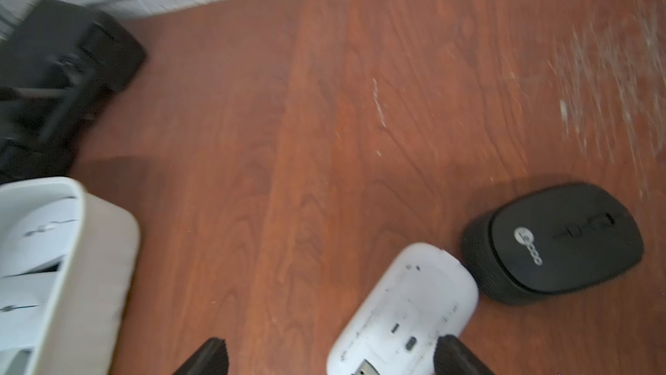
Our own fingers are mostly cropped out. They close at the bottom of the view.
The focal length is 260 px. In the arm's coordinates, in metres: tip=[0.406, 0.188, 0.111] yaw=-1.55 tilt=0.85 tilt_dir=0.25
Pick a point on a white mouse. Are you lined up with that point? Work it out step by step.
White mouse: pixel (403, 338)
Where the gripper would land if lowered vertically: (363, 334)
Gap right in the image ≈ 0.025 m
Gap up in the image ≈ -0.002 m
Image right, in the arm's axes = (cos(yaw), sin(yaw)) = (cos(-1.55), sin(-1.55)) = (0.021, -1.000)
Image up, in the arm's axes = (-sin(yaw), cos(yaw)) = (1.000, 0.021)
Move = gap right · image right + gap up · image up = 0.025 · (0.021, -1.000) + (-0.002) · (1.000, 0.021) = (-0.001, -0.025) m
Target = tip + move = (0.406, 0.188) + (-0.001, -0.025) = (0.405, 0.163) m
Distance to move = √((-0.001)² + (-0.025)²) = 0.025 m
Lined up (within 0.02 m)? 0.025 ≥ 0.02, so no
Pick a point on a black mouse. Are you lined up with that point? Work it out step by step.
Black mouse: pixel (551, 242)
Where the gripper would land if lowered vertically: (363, 334)
Gap right in the image ≈ 0.114 m
Gap up in the image ≈ 0.050 m
Image right, in the arm's axes = (cos(yaw), sin(yaw)) = (cos(-1.55), sin(-1.55)) = (0.021, -1.000)
Image up, in the arm's axes = (-sin(yaw), cos(yaw)) = (1.000, 0.021)
Move = gap right · image right + gap up · image up = 0.114 · (0.021, -1.000) + 0.050 · (1.000, 0.021) = (0.052, -0.113) m
Target = tip + move = (0.406, 0.188) + (0.052, -0.113) = (0.458, 0.075) m
Distance to move = √(0.052² + (-0.113)²) = 0.124 m
Lined up (within 0.02 m)? 0.124 ≥ 0.02, so no
